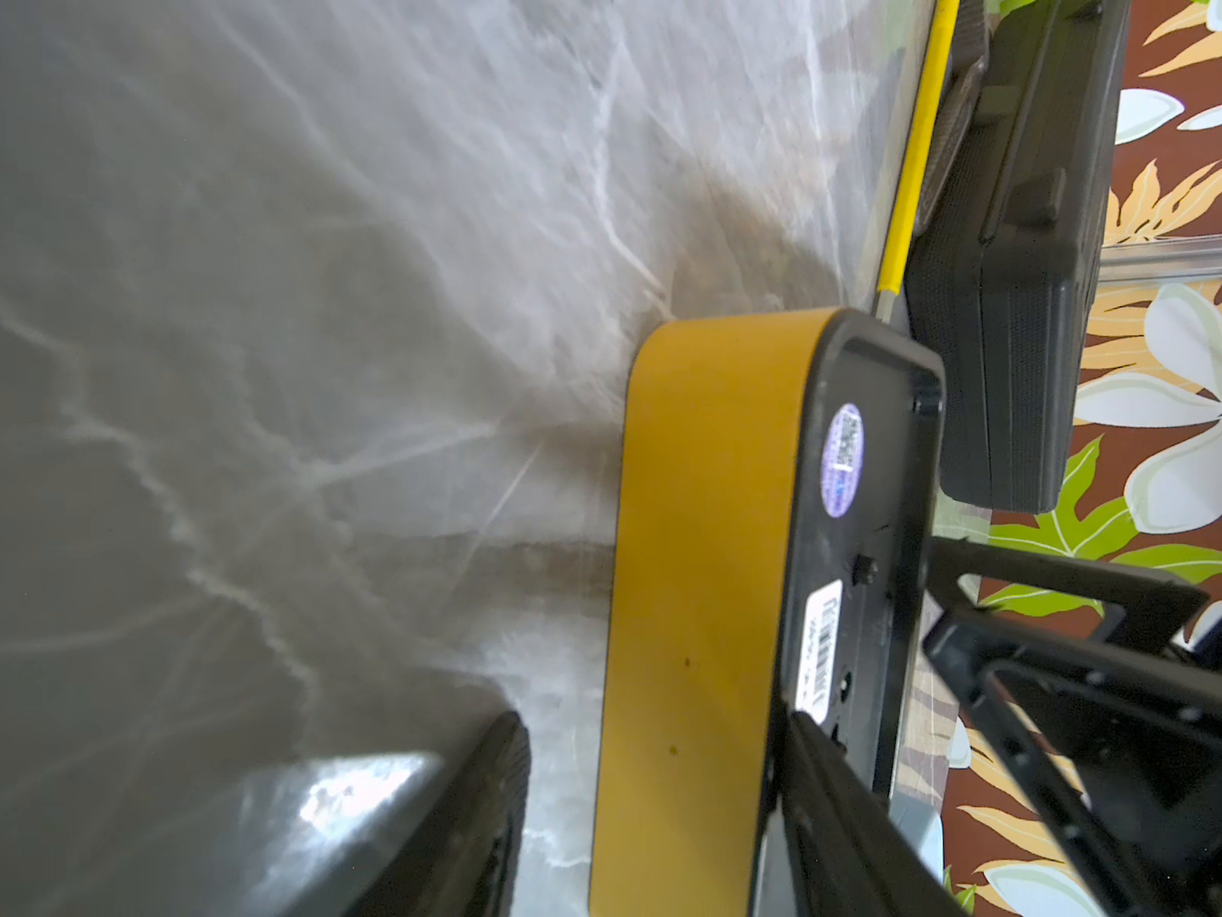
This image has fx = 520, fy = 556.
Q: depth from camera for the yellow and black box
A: ~8.6 centimeters.
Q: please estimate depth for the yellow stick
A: ~22.4 centimeters.
